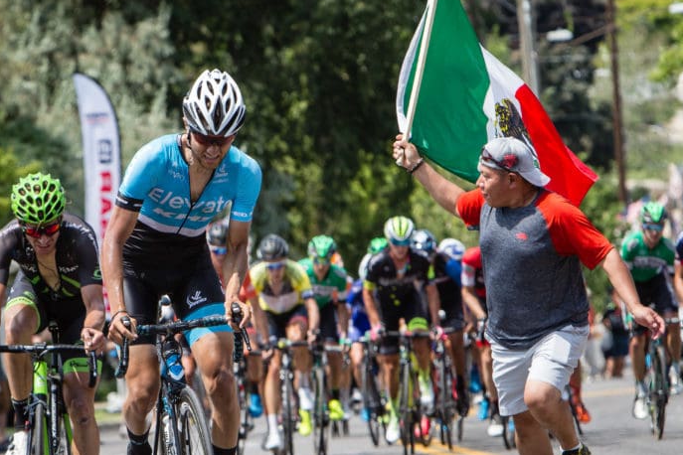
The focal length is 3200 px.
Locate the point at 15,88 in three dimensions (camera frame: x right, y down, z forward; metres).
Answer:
(-7.16, -3.05, 70.29)

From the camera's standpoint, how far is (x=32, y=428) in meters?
16.3

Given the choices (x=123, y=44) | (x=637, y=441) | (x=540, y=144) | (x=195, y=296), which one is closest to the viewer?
(x=195, y=296)

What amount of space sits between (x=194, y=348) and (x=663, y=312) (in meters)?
17.1

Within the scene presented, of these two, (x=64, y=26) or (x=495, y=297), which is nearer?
(x=495, y=297)

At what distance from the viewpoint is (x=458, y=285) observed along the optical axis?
3502 centimetres

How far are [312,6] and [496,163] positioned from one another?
52.6m

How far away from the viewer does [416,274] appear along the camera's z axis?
32484mm

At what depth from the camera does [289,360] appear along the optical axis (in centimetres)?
3242

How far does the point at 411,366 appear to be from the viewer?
31.5 m

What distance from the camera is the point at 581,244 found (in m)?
16.1

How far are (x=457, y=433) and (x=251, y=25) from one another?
35400 millimetres

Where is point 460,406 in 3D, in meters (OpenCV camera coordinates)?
(1.24, 1.86, 33.20)

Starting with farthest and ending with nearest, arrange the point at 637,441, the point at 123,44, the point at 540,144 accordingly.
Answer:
1. the point at 123,44
2. the point at 637,441
3. the point at 540,144

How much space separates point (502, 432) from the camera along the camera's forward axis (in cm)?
3205

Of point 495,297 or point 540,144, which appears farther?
point 540,144

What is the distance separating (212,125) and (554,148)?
5.48 m

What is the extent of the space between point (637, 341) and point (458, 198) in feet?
51.1

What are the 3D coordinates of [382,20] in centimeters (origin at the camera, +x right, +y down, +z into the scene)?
(86, -439, 6795)

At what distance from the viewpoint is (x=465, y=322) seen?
3427 centimetres

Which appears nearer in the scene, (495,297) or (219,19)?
(495,297)

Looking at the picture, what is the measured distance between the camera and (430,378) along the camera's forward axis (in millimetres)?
31976

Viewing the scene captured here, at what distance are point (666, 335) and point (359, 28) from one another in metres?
37.9
